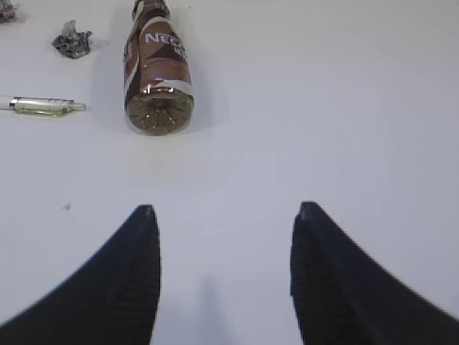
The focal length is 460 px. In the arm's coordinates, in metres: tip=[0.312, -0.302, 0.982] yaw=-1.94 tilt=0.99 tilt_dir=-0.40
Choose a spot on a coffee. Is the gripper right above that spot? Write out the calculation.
Coffee: at (156, 65)
Spot straight below the gripper: (204, 335)
Gap right in the picture ≈ -0.041 m
Gap up in the picture ≈ 0.197 m
Picture right, in the arm's axes = (cos(yaw), sin(yaw)) = (cos(-1.94), sin(-1.94)) = (-0.361, -0.933)
Picture up, in the arm's axes = (-sin(yaw), cos(yaw)) = (0.933, -0.361)
Move = gap right × picture right + gap up × picture up = -0.041 × (-0.361, -0.933) + 0.197 × (0.933, -0.361) = (0.199, -0.033) m
Goal = tip + move = (0.312, -0.302) + (0.199, -0.033) = (0.511, -0.335) m
Distance to move = √(0.199² + (-0.033)²) = 0.202 m
Lined up (within 0.02 m)? 0.202 ≥ 0.02, so no
